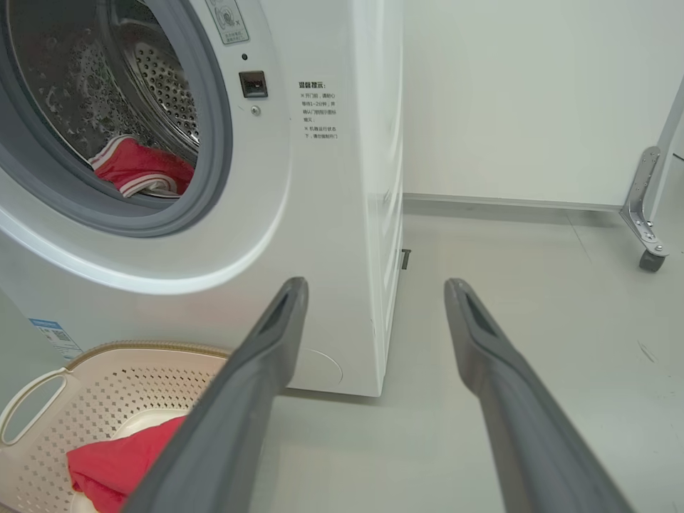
- Out of the point at (73, 58) and the caster, which one is the farther away? Don't guess: give 'not visible' if it isn't shown.
- the caster
- Between the point at (683, 206) and the white panel at (526, 107), what's the distance? Don't guess: give 'not visible' if it isn't shown.
- 63.6 cm
